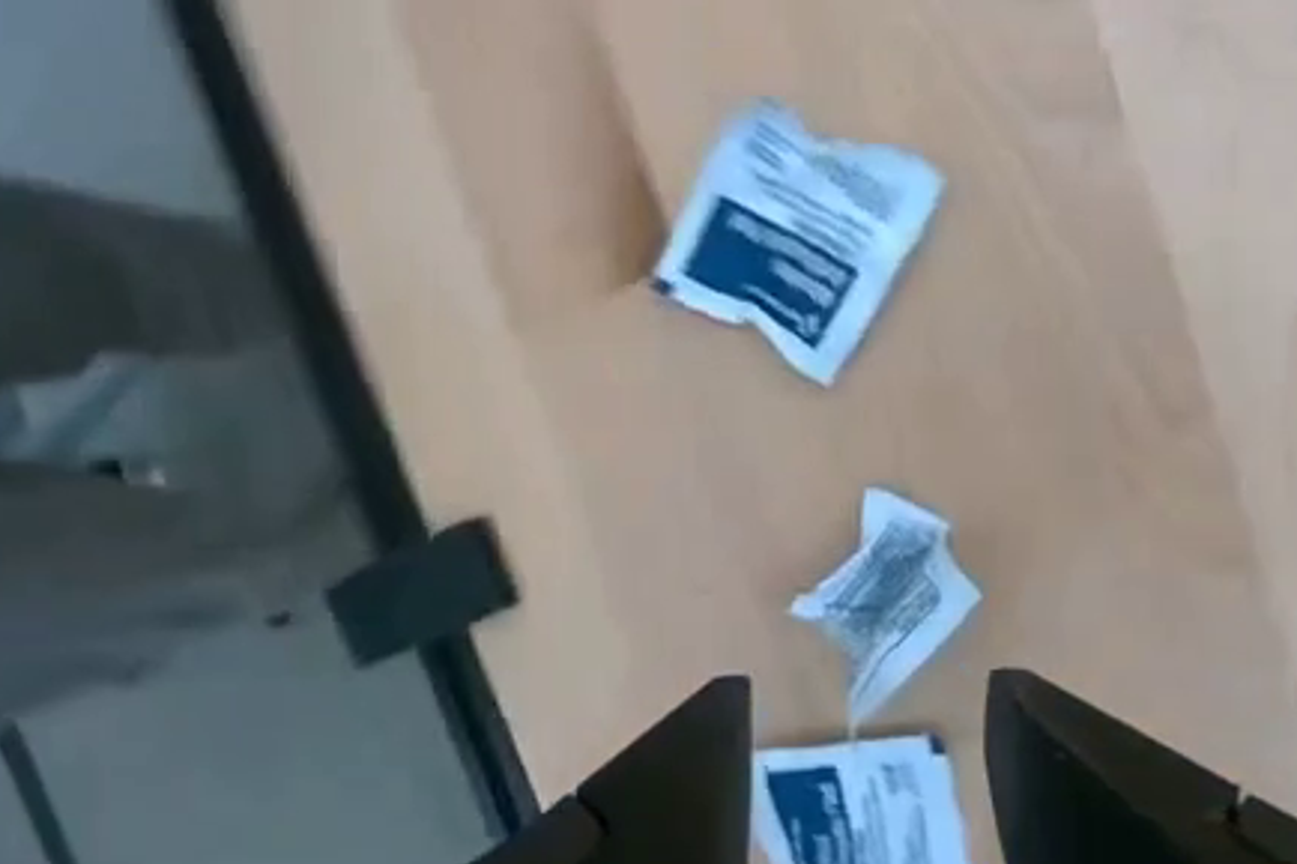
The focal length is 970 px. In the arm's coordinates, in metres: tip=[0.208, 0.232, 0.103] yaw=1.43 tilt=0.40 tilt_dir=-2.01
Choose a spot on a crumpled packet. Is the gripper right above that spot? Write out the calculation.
Crumpled packet: at (886, 590)
Where the gripper would land: (1006, 524)
Error right in the picture ≈ -0.024 m
Error up in the picture ≈ -0.016 m
Picture right, in the arm's axes = (cos(yaw), sin(yaw)) = (cos(1.43), sin(1.43)) = (0.140, 0.990)
Picture up, in the arm's axes = (-sin(yaw), cos(yaw)) = (-0.990, 0.140)
Move = error right · picture right + error up · picture up = -0.024 · (0.140, 0.990) + (-0.016) · (-0.990, 0.140) = (0.012, -0.026) m
New position = tip + move = (0.208, 0.232) + (0.012, -0.026) = (0.220, 0.206) m
Distance to move = √(0.012² + (-0.026)²) = 0.029 m
Lined up (within 0.02 m)? 0.029 ≥ 0.02, so no
